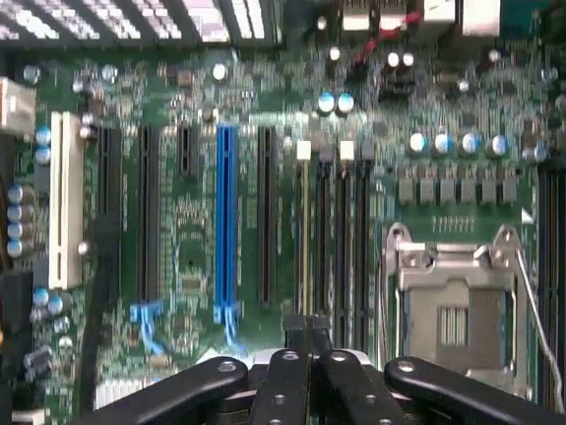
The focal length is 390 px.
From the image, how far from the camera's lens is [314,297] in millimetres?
198

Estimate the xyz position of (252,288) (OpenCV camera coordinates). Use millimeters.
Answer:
(-16, 39, 202)

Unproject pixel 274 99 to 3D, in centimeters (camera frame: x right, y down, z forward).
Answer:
(-0.5, -5.9, 20.2)

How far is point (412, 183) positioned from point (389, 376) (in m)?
0.119

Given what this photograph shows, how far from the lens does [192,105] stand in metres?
0.203

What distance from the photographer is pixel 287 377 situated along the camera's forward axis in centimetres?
9.7

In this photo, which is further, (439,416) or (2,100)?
(2,100)

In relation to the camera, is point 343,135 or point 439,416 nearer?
point 439,416

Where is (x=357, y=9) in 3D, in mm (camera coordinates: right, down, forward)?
(36, -98, 185)

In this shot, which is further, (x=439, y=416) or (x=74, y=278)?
(x=74, y=278)

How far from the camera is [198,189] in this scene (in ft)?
0.665

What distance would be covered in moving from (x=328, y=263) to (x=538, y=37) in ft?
0.529

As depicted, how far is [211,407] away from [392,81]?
163mm

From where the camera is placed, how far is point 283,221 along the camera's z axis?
0.200 m

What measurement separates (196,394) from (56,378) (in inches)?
6.23

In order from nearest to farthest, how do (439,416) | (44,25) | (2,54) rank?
(439,416)
(44,25)
(2,54)

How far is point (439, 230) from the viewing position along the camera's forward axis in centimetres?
19.8

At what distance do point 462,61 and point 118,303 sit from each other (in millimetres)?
219

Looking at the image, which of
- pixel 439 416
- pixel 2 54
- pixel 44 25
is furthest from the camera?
pixel 2 54

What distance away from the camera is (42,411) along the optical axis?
204 millimetres

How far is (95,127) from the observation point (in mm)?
196

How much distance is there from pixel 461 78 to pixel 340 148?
0.077 metres

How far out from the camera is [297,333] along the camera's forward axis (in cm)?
13.7
